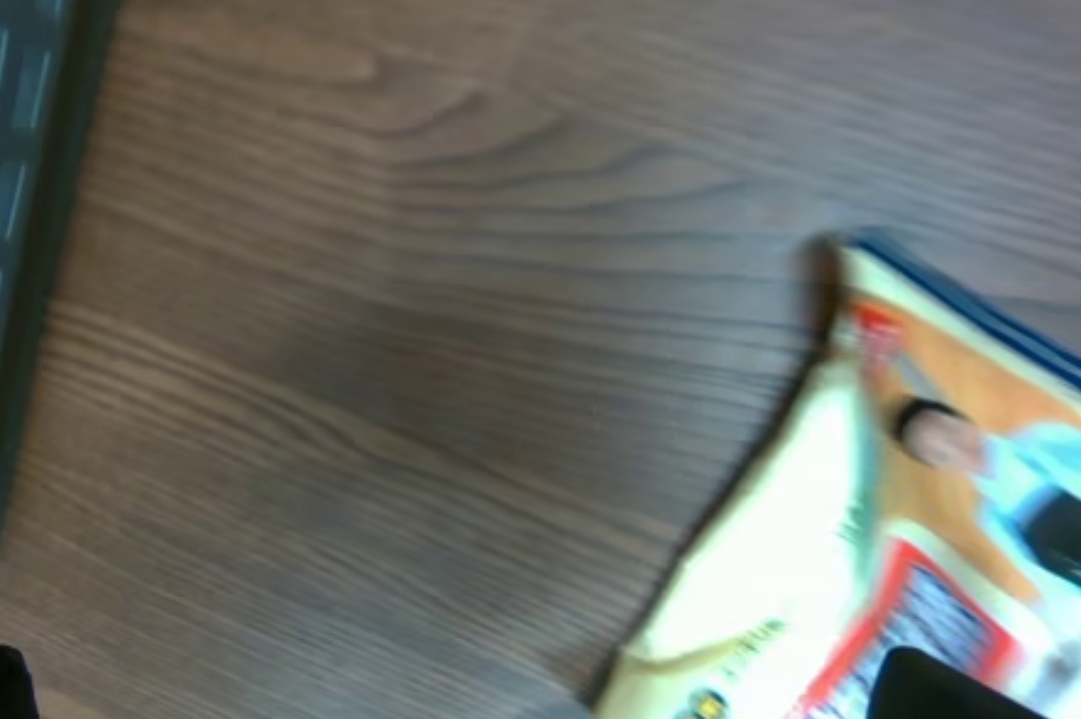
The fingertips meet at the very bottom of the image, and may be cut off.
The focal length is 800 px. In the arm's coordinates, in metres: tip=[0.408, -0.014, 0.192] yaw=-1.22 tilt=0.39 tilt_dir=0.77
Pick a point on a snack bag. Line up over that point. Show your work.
Snack bag: pixel (967, 512)
Where the gripper would land: (523, 456)
Error right in the image ≈ 0.120 m
Error up in the image ≈ -0.001 m
Image right, in the arm's axes = (cos(yaw), sin(yaw)) = (cos(-1.22), sin(-1.22)) = (0.344, -0.939)
Image up, in the arm's axes = (-sin(yaw), cos(yaw)) = (0.939, 0.344)
Move = error right · image right + error up · image up = 0.120 · (0.344, -0.939) + (-0.001) · (0.939, 0.344) = (0.040, -0.113) m
New position = tip + move = (0.408, -0.014) + (0.040, -0.113) = (0.448, -0.127) m
Distance to move = √(0.040² + (-0.113)²) = 0.120 m
Lined up before the move (within 0.02 m)? 0.120 ≥ 0.02, so no
